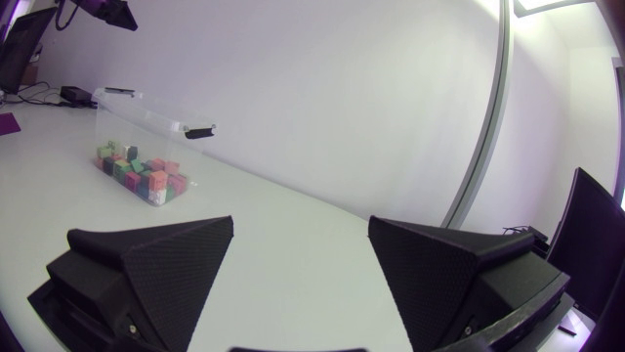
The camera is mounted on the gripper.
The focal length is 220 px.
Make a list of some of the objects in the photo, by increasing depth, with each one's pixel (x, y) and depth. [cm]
clear plastic bin: [147, 145], 32.3 cm
colored cube block: [132, 154], 33.3 cm
colored cube block: [156, 164], 33.5 cm
colored cube block: [157, 179], 34.5 cm
colored cube block: [132, 179], 34.9 cm
colored cube block: [142, 190], 35.1 cm
colored cube block: [157, 198], 35.7 cm
colored cube block: [171, 167], 36.1 cm
colored cube block: [178, 183], 41.8 cm

